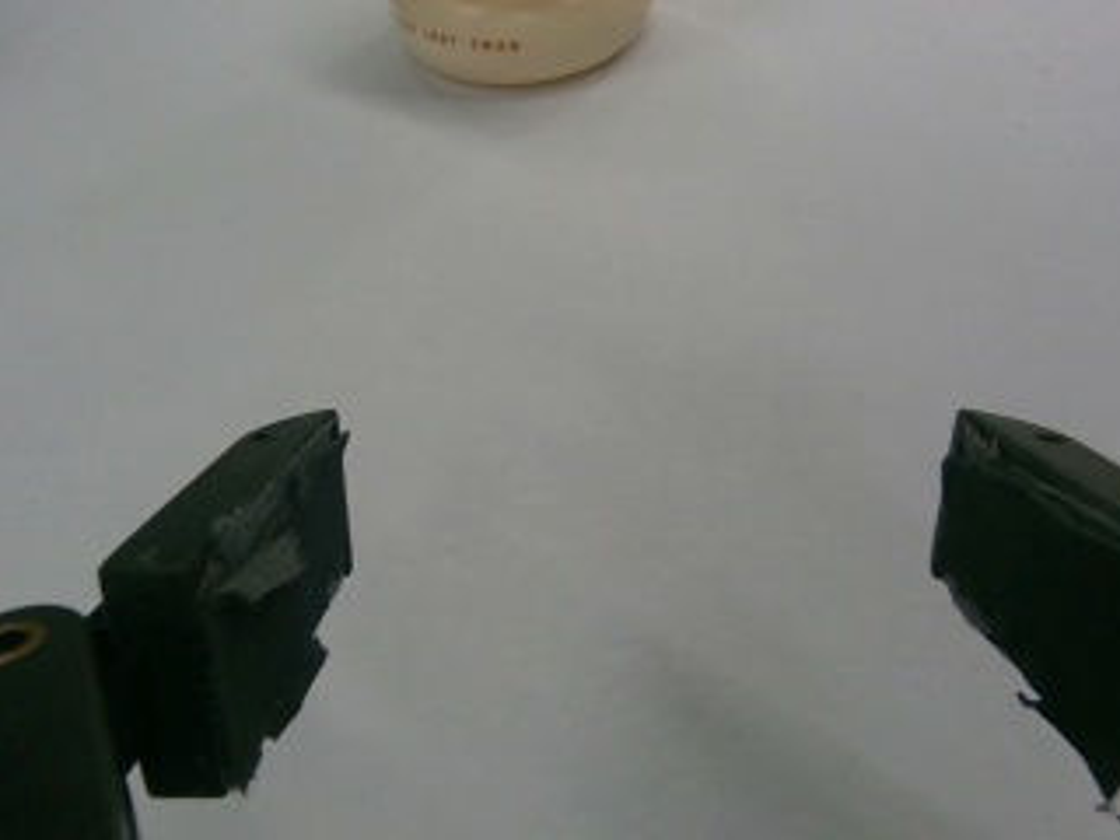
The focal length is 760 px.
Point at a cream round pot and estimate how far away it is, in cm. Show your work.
Pixel: (491, 43)
Endpoints: (407, 42), (628, 42)
Apparent size = 628 - 407 = 221 px
True size: about 8.1 cm
Depth = focal length * true size / apparent size = 760 * 8.1 / 221 = 27.9 cm
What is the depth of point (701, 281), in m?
0.214
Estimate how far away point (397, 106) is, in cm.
28.3
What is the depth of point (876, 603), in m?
0.154
